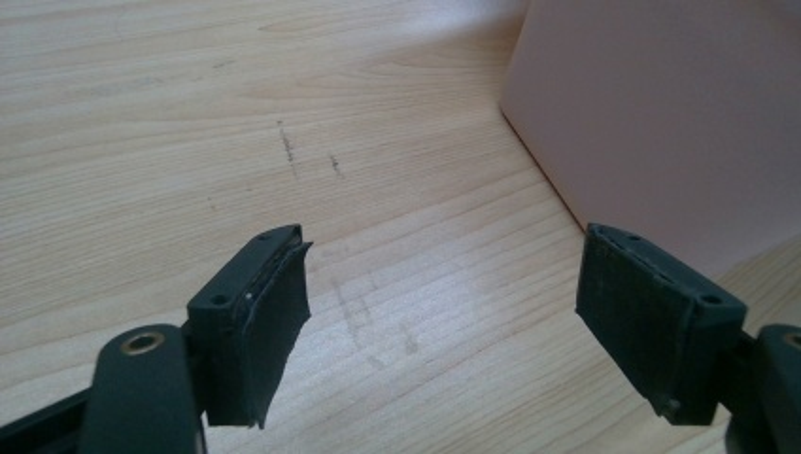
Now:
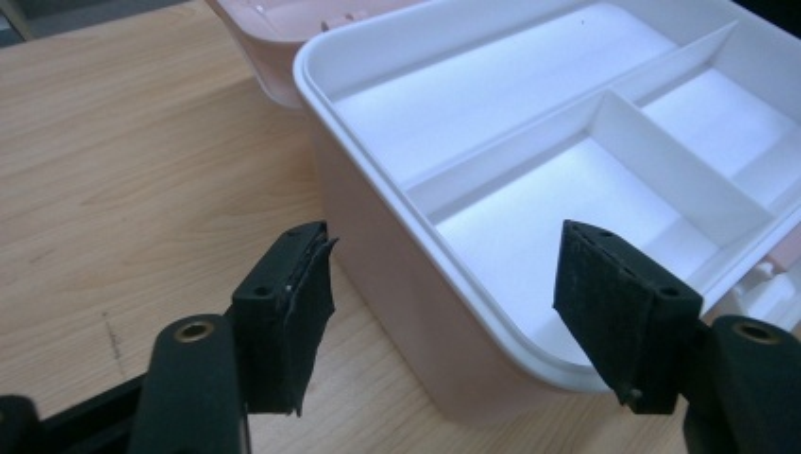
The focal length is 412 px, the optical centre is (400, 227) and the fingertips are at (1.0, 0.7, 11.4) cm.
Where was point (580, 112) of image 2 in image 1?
out of view
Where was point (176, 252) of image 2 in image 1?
[346, 85]
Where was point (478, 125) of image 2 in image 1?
out of view
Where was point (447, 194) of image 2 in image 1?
out of view
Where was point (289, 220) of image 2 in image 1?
[456, 80]
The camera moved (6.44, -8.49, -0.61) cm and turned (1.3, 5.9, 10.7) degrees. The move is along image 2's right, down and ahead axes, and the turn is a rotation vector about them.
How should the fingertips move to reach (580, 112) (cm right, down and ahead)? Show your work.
Same point in image 1: out of view, so can't triangulate
Estimated depth ≈ 17.9 cm
Right of the camera = (x - centre x) · depth / focal length = (580 - 400) · 17.9 / 412 = 7.8 cm
Down from the camera = (y - centre y) · depth / focal length = (112 - 227) · 17.9 / 412 = -5.0 cm
Offset = (right, down, depth) - fingertips = (7.8, -5.0, 17.9) - (1.0, 0.7, 11.4) = (6.8, -5.7, 6.5) cm
Between the fingers? no
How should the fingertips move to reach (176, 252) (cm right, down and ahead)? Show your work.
Same point in image 1: (346, 85)
Lens distortion: small
With the camera's turn undone = (346, 85) rotated by (-1.3, -5.9, -10.7) degrees = (278, 109)
Disparity in y = 109 - 252 = -143 px
Pixels from centre = 109 - 227 = -118 px
Depth = (focal length · move down - pixels from centre · move ahead) / disparity = (412 · (-8.49) - (-118) · (-0.61)) / (-143) = (-3497.88 - 71.98) / (-143) = -3569.86 / (-143) = 25.0 cm
Right of the camera = (x - centre x) · depth / focal length = (176 - 400) · 25.0 / 412 = -13.6 cm
Down from the camera = (y - centre y) · depth / focal length = (252 - 227) · 25.0 / 412 = 1.5 cm
Offset = (right, down, depth) - fingertips = (-13.6, 1.5, 25.0) - (1.0, 0.7, 11.4) = (-14.6, 0.8, 13.6) cm
Between the fingers? no
